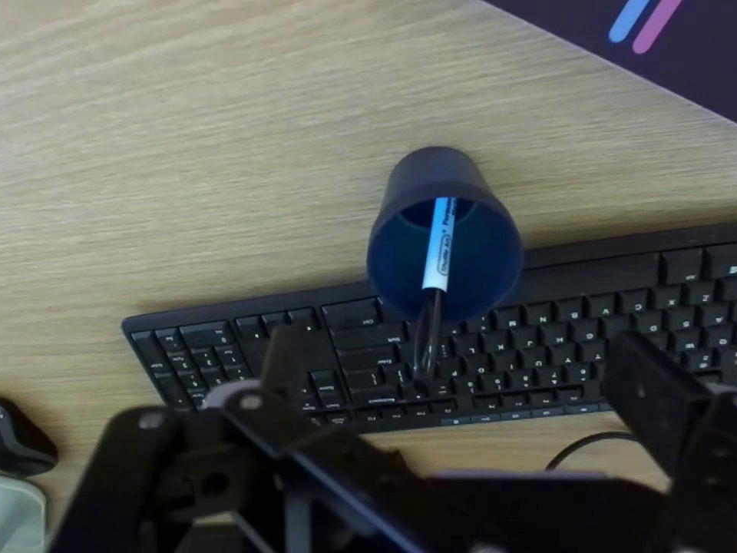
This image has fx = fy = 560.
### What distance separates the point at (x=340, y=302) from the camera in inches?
15.2

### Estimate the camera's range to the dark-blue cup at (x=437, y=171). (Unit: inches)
12.0

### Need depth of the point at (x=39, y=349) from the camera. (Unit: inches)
17.9

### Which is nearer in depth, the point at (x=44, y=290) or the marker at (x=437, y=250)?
marker at (x=437, y=250)

